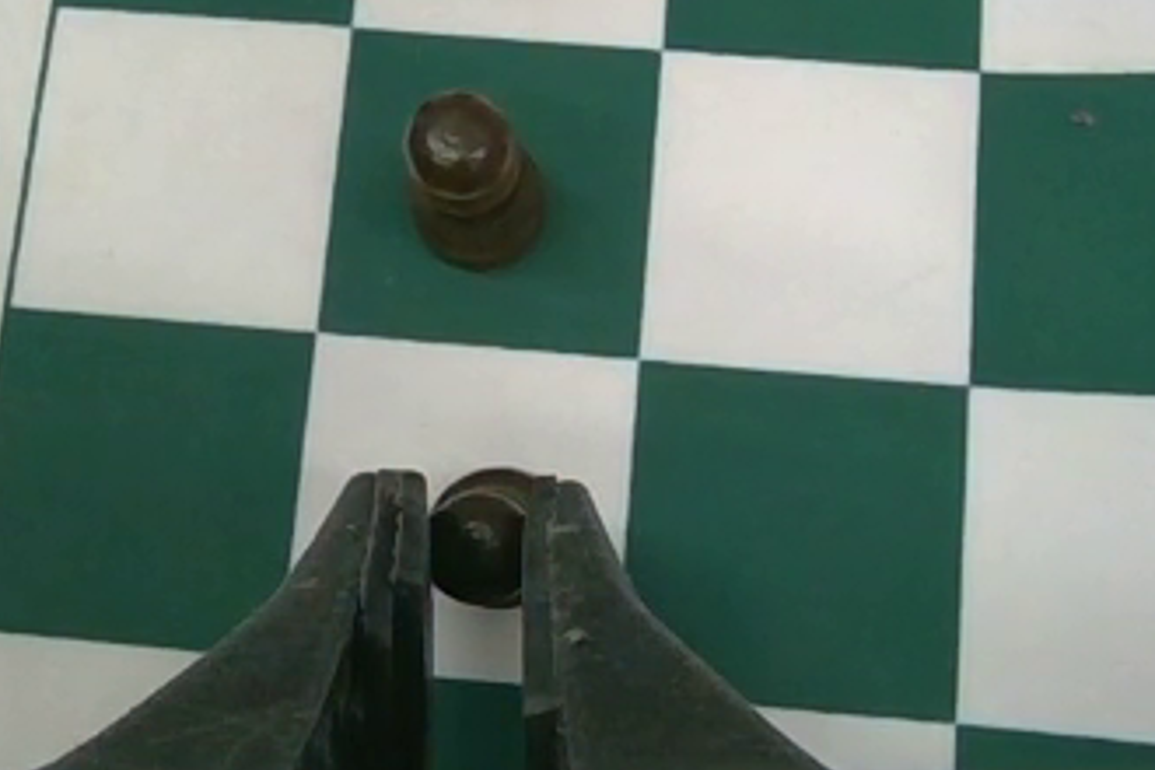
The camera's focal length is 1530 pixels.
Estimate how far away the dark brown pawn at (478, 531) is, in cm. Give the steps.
True span ≈ 1.4 cm
Edge pixels: (470, 602), (486, 470)
Span in the image = √((486 - 470)² + (602 - 470)²) = 133 px
Distance = focal length × true span / span in the image = 1530 × 1.4 / 133 = 16.1 cm
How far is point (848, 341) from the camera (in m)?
0.17
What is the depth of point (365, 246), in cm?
17.7
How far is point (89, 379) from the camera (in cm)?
17.6
